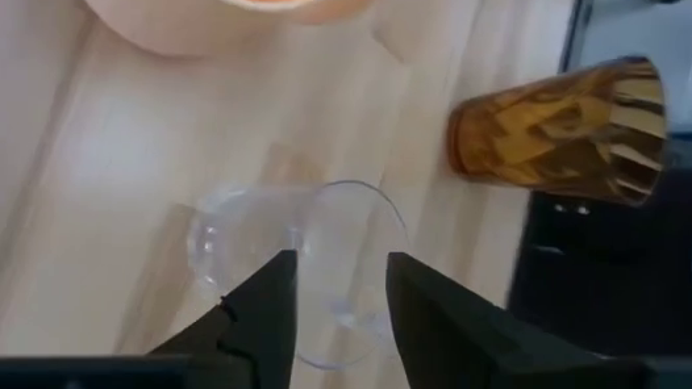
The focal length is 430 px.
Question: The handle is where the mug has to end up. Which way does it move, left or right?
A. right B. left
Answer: A

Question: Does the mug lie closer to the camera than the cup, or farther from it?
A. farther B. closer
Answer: B

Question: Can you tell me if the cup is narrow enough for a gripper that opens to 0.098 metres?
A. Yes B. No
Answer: A

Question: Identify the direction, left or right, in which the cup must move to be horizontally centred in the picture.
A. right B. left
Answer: B

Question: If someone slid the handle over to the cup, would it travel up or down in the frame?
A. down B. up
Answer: A

